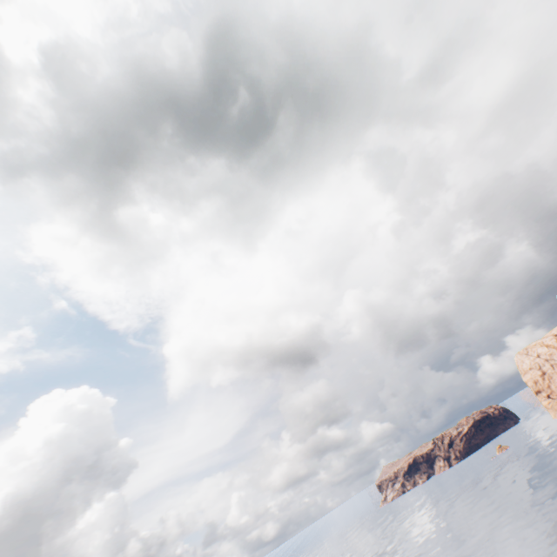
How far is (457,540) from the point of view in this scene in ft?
226

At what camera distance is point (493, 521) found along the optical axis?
6638cm

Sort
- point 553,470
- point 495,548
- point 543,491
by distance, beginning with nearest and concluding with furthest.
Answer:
1. point 495,548
2. point 543,491
3. point 553,470

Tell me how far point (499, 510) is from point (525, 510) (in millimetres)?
9932

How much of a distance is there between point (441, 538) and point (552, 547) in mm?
40062

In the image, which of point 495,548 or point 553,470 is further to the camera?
point 553,470

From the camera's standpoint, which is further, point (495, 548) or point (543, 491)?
point (543, 491)

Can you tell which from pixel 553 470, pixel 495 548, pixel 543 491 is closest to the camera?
pixel 495 548

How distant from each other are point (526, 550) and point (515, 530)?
10.2 m

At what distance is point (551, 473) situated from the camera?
237ft

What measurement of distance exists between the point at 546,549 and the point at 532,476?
42459mm

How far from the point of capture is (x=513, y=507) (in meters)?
66.8

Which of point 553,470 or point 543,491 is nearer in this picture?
point 543,491

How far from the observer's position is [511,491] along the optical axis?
76875 mm

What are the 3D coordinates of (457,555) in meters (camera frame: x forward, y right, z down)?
(61.81, 39.70, 61.52)

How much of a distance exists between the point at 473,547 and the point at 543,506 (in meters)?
17.3

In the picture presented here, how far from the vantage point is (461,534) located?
230 feet

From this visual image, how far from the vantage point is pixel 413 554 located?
251 feet

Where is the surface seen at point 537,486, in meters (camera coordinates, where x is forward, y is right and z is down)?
(70.00, 65.08, 52.17)

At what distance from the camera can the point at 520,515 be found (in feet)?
202

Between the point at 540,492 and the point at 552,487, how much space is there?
2.74 m

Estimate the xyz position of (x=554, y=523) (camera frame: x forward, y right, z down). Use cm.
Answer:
(5125, 5085, 4508)

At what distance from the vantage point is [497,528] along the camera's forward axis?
6222 centimetres
